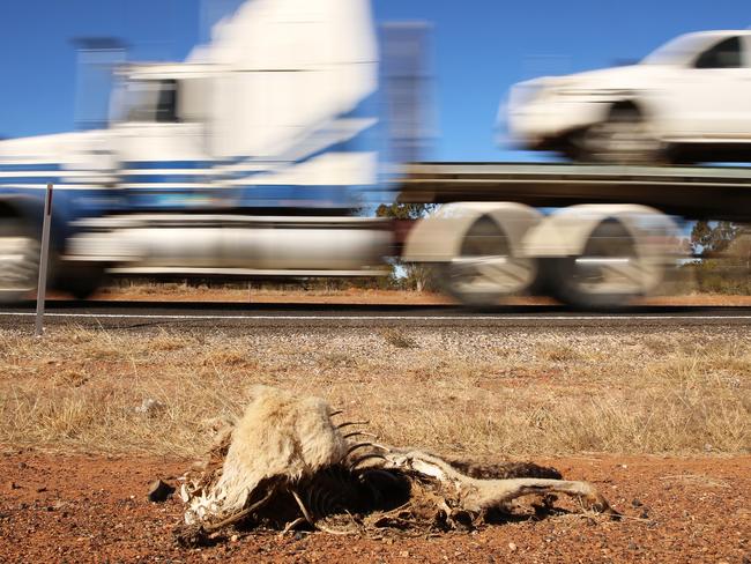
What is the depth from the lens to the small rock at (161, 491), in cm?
383.8
